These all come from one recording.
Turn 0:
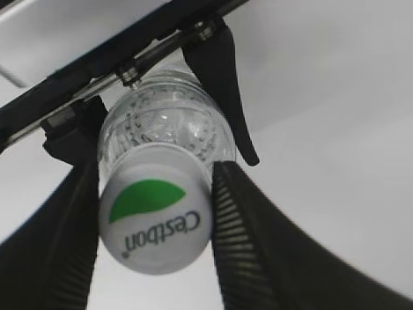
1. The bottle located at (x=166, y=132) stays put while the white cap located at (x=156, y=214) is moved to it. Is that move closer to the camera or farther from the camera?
farther
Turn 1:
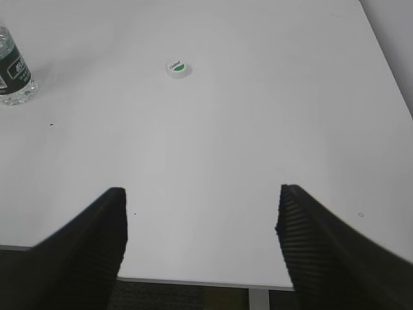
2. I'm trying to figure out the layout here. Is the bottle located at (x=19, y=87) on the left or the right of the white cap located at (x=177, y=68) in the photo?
left
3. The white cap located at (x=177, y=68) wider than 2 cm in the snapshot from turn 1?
yes
